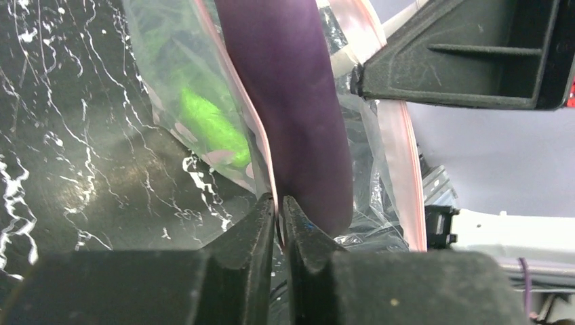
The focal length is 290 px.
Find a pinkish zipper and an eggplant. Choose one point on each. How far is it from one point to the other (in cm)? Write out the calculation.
Pinkish zipper: at (266, 149), depth ≈ 14.7 cm
Eggplant: at (299, 101), depth ≈ 13.4 cm
Offset across the image ≈ 2.6 cm
Depth offset = 14.7 − 13.4 = 1.3 cm
Total distance = √(offset across the image² + depth offset²) = √(2.6² + 1.3²) = 2.9 cm
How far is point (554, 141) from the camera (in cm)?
56.3
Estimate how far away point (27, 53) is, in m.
0.337
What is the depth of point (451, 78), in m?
0.134
